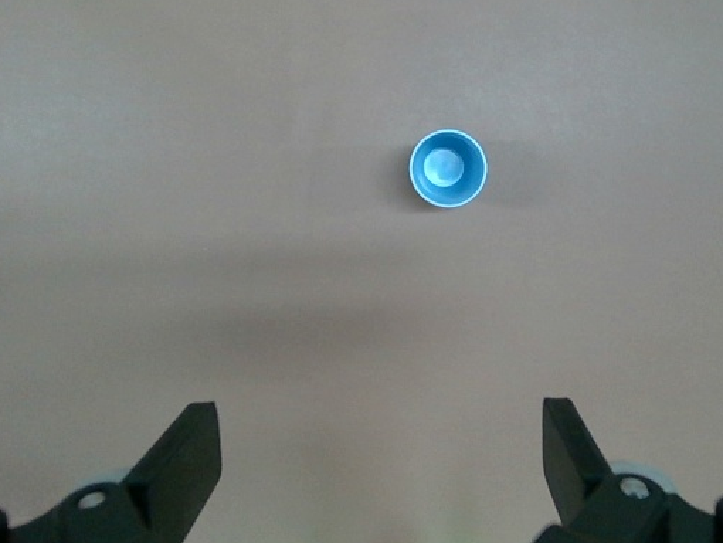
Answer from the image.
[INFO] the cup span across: 8.6 cm
